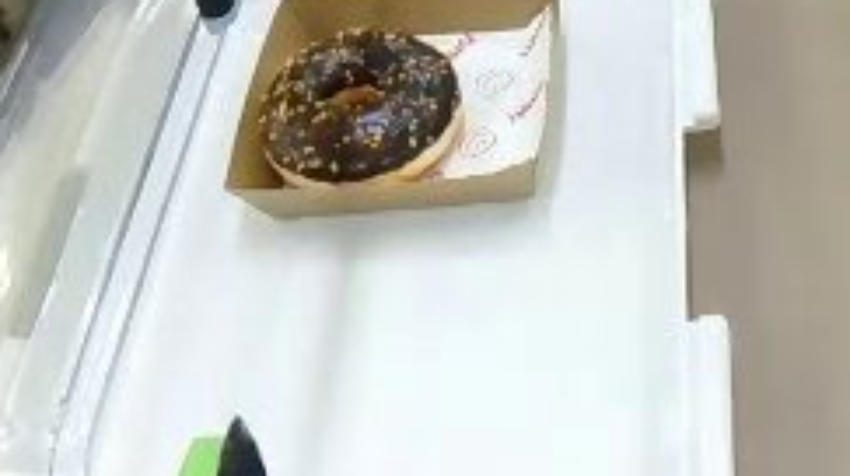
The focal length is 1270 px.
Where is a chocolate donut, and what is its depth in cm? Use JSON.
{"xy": [362, 113], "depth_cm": 56.6}
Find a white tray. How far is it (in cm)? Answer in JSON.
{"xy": [484, 393], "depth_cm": 47.7}
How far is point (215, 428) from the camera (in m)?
0.489
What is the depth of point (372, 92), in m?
0.576
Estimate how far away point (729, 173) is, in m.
0.538
